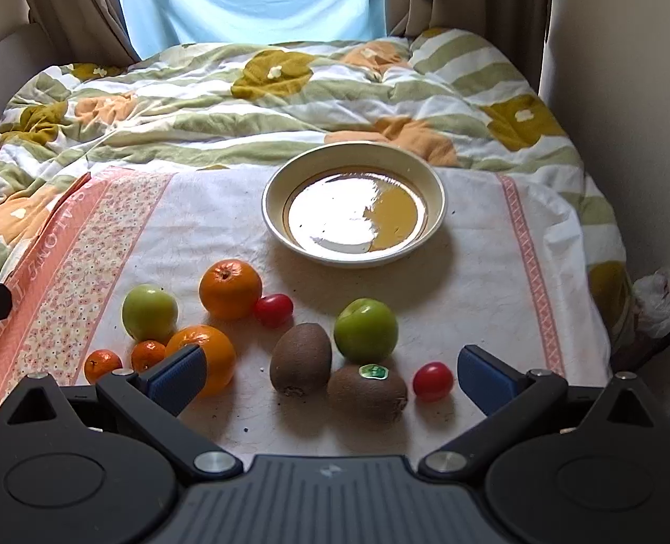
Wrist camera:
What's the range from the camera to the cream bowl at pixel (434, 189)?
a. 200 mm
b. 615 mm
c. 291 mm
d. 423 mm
d

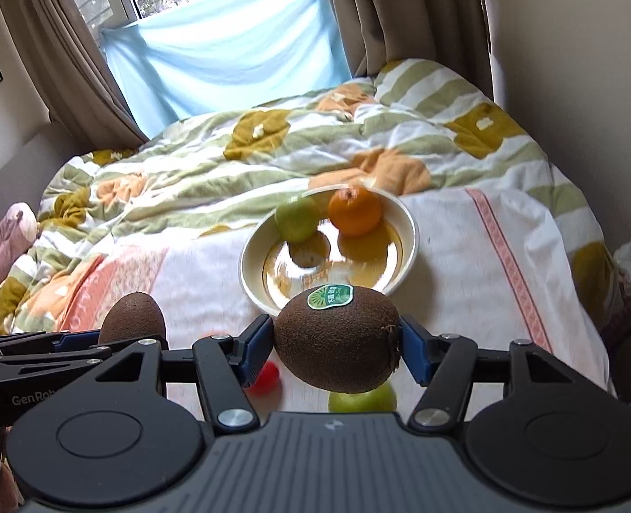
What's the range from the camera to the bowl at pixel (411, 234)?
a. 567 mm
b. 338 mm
b

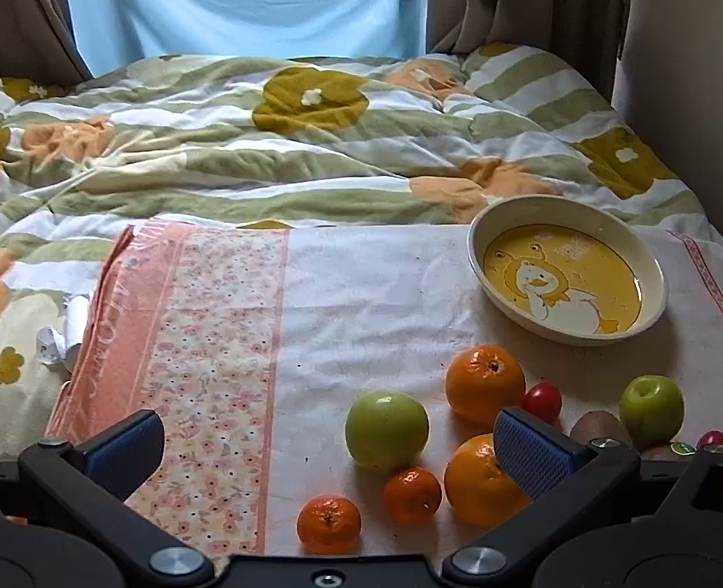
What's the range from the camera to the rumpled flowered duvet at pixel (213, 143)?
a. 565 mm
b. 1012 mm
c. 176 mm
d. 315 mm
b

